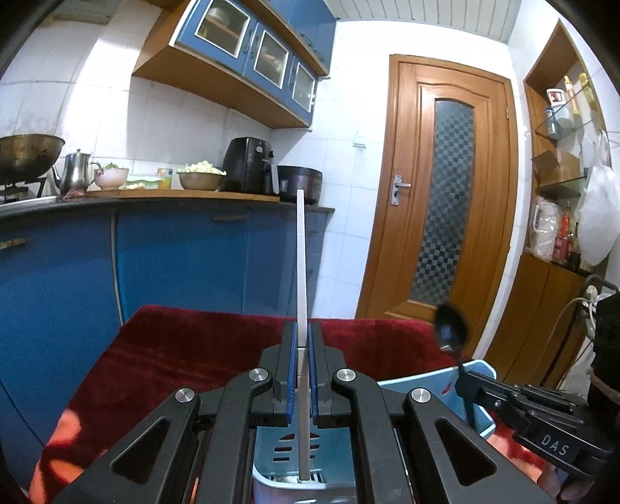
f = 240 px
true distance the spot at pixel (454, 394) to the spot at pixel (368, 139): 144.5cm
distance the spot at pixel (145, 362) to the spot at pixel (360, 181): 139.4cm
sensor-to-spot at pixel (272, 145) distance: 153.3cm
